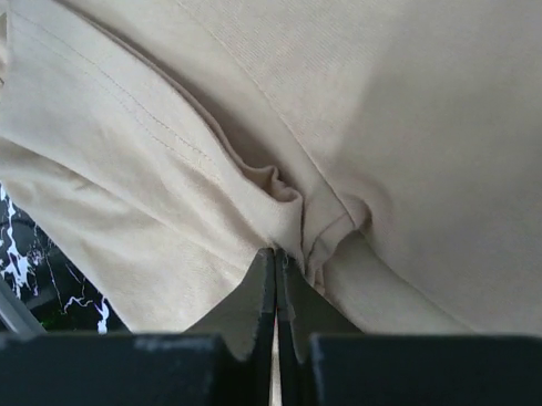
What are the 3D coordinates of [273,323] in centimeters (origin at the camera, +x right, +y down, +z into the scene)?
(0.0, 2.4, 8.7)

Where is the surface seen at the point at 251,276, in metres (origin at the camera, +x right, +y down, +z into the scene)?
(-0.005, 0.020, 0.119)

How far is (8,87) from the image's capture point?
0.697 ft

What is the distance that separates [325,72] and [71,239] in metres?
0.17

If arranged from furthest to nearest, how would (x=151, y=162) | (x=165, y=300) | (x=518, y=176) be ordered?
(x=165, y=300) > (x=151, y=162) > (x=518, y=176)

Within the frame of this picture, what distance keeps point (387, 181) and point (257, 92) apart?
5.2 centimetres

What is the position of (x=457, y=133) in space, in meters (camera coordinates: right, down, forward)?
(0.047, -0.018, 0.108)

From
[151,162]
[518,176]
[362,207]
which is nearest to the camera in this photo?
[518,176]

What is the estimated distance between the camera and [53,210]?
0.23 metres

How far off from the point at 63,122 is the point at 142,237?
0.06 meters

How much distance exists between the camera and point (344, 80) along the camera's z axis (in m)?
0.12

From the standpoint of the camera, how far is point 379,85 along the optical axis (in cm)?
11.7

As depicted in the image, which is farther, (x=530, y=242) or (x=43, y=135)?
(x=43, y=135)

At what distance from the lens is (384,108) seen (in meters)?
0.12

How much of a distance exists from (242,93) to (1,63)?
0.15 meters

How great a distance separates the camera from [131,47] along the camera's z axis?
0.551 ft

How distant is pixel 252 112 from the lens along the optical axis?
0.480 feet

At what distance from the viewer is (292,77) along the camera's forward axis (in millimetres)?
134

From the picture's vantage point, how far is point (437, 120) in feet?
0.36

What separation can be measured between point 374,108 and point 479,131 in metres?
0.03

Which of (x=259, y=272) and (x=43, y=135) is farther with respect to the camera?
(x=43, y=135)

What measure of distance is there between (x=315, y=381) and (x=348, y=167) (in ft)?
0.33
